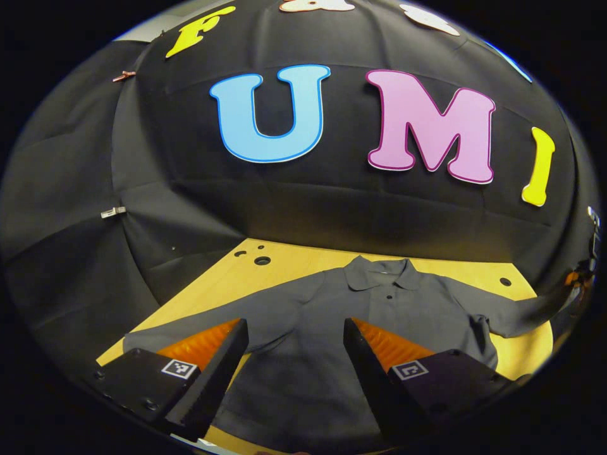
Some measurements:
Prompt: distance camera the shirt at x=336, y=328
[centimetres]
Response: 34.9

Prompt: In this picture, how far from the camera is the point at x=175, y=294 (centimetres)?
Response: 68.6

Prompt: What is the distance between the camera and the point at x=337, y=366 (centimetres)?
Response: 26.2

